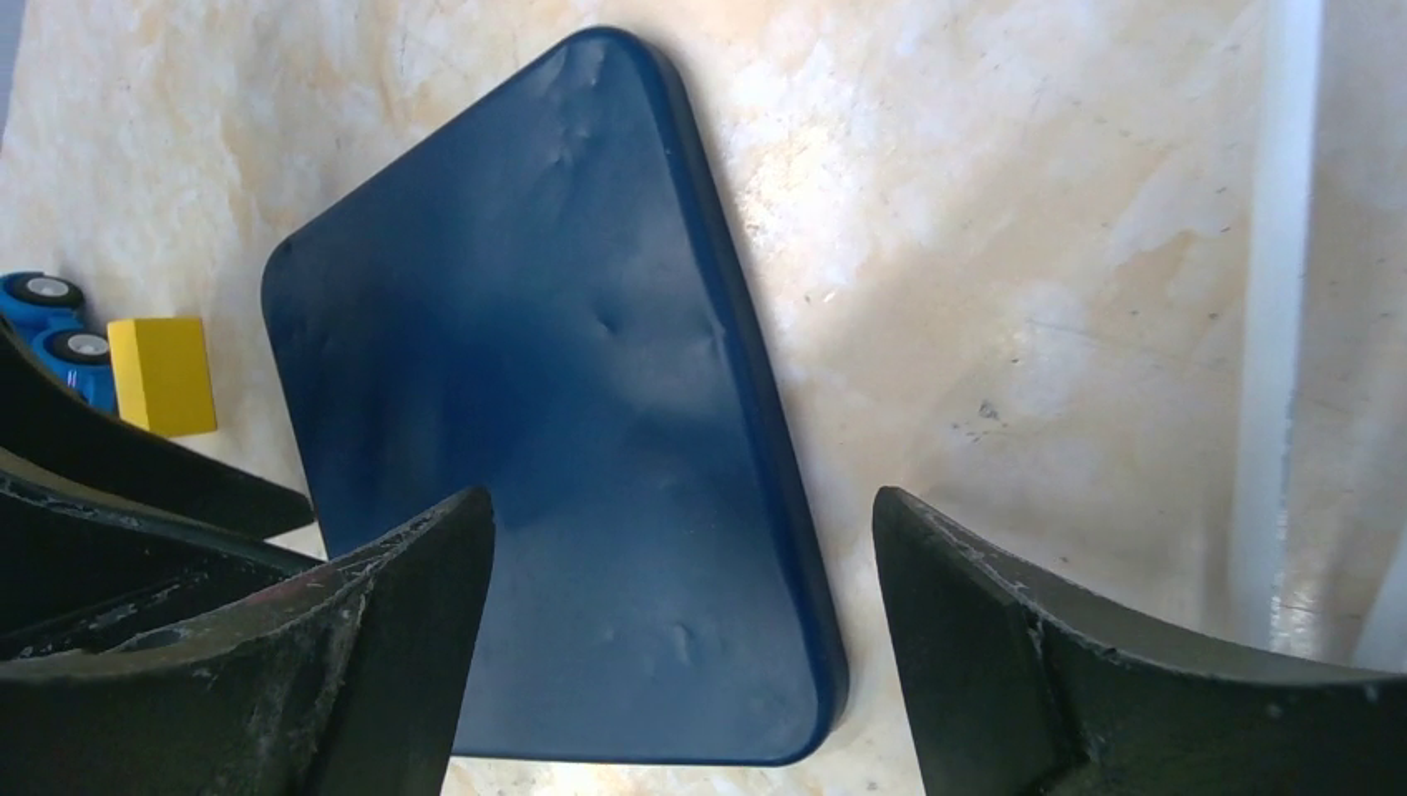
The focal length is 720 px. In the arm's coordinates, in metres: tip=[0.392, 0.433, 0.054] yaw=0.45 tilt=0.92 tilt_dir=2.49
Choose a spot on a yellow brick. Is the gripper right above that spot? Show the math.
Yellow brick: at (158, 344)
Where the gripper would land: (733, 484)
Error right in the image ≈ -0.264 m
Error up in the image ≈ 0.031 m
Image right, in the arm's axes = (cos(yaw), sin(yaw)) = (cos(0.45), sin(0.45)) = (0.900, 0.435)
Image up, in the arm's axes = (-sin(yaw), cos(yaw)) = (-0.435, 0.900)
Move = error right × image right + error up × image up = -0.264 × (0.900, 0.435) + 0.031 × (-0.435, 0.900) = (-0.251, -0.087) m
New position = tip + move = (0.392, 0.433) + (-0.251, -0.087) = (0.141, 0.346) m
Length of the move = √((-0.251)² + (-0.087)²) = 0.266 m
Lined up (within 0.02 m)? 0.266 ≥ 0.02, so no
